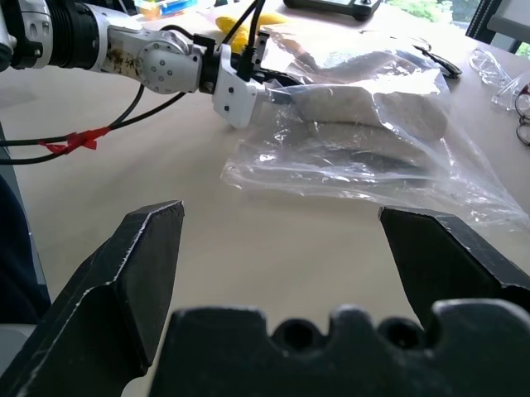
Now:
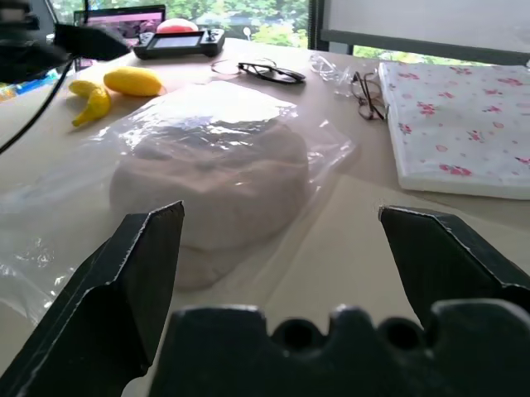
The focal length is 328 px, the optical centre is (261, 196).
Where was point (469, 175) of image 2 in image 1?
out of view
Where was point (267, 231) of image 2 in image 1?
hidden
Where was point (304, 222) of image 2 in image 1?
hidden
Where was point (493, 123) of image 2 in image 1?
out of view
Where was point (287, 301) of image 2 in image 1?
hidden
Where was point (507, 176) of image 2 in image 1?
out of view
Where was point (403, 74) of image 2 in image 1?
out of view
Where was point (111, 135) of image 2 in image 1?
hidden
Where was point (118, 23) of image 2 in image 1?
out of view
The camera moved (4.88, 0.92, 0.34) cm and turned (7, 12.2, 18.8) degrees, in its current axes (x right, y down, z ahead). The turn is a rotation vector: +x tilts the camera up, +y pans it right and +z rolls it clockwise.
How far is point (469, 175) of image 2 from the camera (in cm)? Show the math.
Same point in image 1: out of view, so can't triangulate
Depth ≈ 28.1 cm
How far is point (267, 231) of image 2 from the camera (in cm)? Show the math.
Same point in image 1: hidden, so can't triangulate
Depth ≈ 27.2 cm
